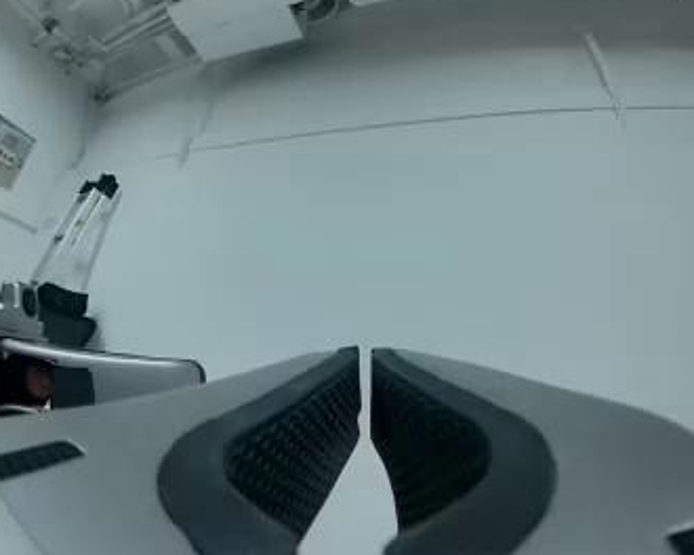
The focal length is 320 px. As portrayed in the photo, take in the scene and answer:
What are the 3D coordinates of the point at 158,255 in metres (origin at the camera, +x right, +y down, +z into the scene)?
(-1.073, -0.083, 1.698)

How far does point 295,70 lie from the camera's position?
177.6 cm

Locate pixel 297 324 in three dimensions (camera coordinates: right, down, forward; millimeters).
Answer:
(-203, 199, 1349)

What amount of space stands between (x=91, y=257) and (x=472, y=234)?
93.63 inches

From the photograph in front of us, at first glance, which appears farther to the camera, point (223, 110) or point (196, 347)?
point (223, 110)

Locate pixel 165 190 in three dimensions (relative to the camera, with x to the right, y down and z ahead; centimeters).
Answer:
(-117.3, -50.4, 183.3)

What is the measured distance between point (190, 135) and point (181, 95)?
57.2cm

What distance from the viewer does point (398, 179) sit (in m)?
1.365

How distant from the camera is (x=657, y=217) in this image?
967 mm

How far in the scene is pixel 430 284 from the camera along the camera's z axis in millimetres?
1227

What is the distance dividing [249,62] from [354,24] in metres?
0.853

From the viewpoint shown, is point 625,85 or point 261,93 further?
point 261,93

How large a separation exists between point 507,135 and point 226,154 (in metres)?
1.570

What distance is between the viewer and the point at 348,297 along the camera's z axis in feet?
4.298

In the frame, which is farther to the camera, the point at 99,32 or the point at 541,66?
the point at 99,32

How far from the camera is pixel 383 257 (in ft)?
4.284

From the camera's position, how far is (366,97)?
5.048ft

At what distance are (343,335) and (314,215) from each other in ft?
1.818

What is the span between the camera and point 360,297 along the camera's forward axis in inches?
51.00

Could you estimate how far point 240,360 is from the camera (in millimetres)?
1387

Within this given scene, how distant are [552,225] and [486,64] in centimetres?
98.7
